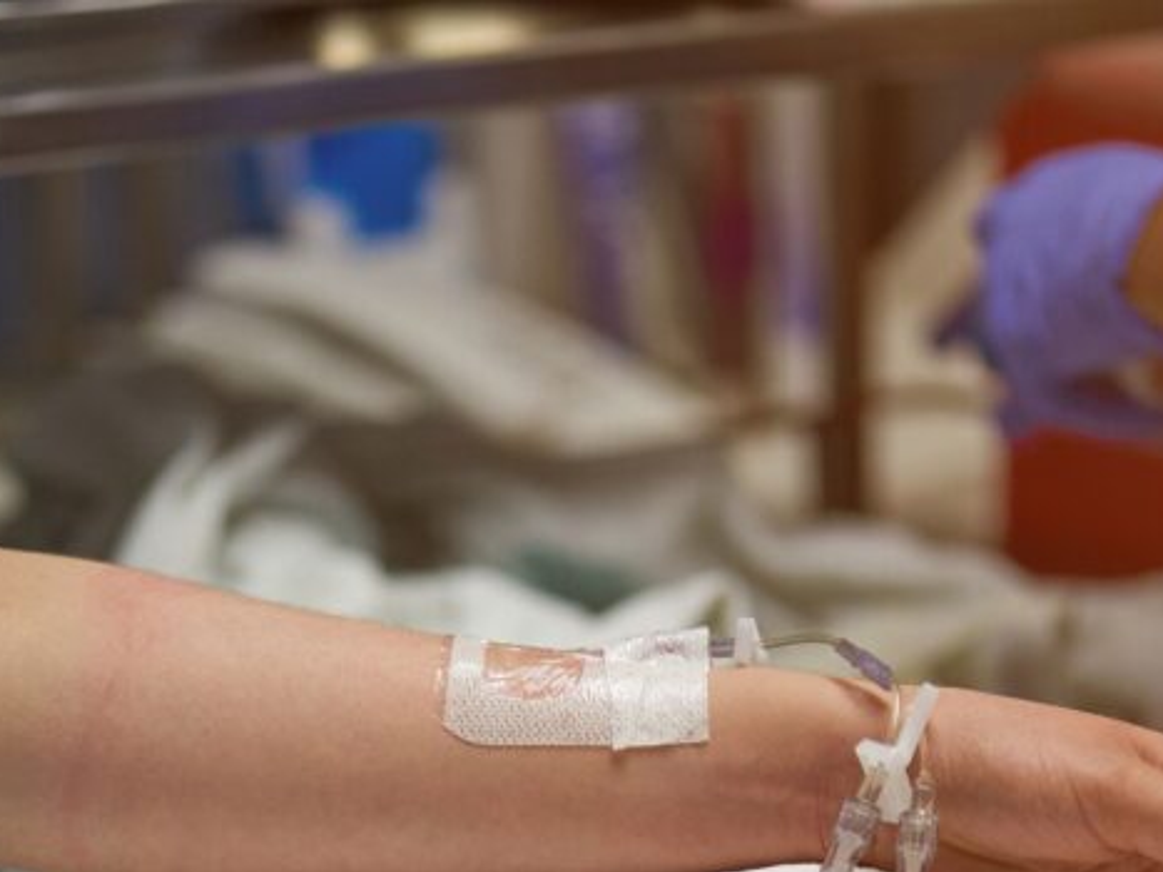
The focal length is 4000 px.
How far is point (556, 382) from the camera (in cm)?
208.0
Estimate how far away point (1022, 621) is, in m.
1.816
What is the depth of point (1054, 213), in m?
1.622
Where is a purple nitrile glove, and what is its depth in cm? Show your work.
Location: (1072, 290)
Edges: (1052, 427), (1094, 148)
Size in the image = sqrt((1094 - 1052)**2 + (427 - 148)**2) = 282 px
Actual size ~ 11.6 cm
Depth = focal length * actual size / size in the image = 4000 * 11.6 / 282 = 164.5 cm
